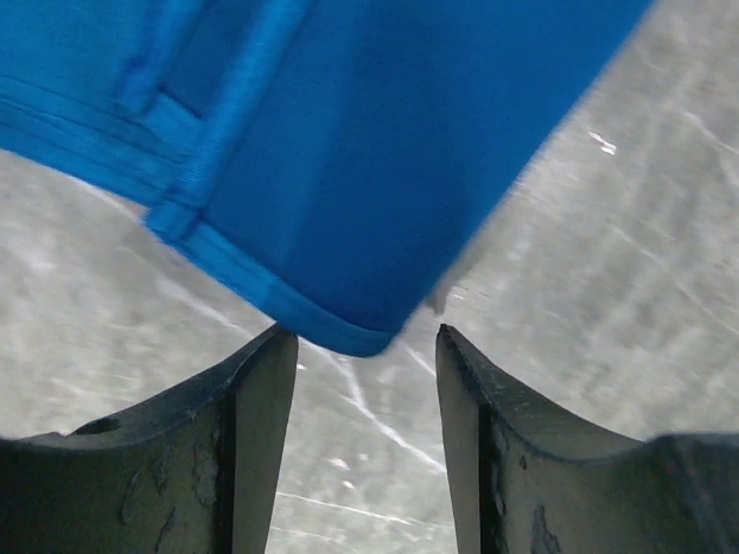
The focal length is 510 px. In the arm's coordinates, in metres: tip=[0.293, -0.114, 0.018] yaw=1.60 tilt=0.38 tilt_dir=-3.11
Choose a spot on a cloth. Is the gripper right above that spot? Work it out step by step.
Cloth: at (318, 120)
Going straight down, the gripper lands at: (365, 313)
Offset right in the picture ≈ -0.009 m
Offset up in the picture ≈ 0.062 m
Picture right, in the arm's axes = (cos(yaw), sin(yaw)) = (cos(1.60), sin(1.60)) = (-0.029, 1.000)
Picture up, in the arm's axes = (-sin(yaw), cos(yaw)) = (-1.000, -0.029)
Move = offset right × picture right + offset up × picture up = -0.009 × (-0.029, 1.000) + 0.062 × (-1.000, -0.029) = (-0.062, -0.011) m
New position = tip + move = (0.293, -0.114) + (-0.062, -0.011) = (0.231, -0.125) m
Length of the move = √((-0.062)² + (-0.011)²) = 0.063 m
Lined up (within 0.02 m)? 0.063 ≥ 0.02, so no
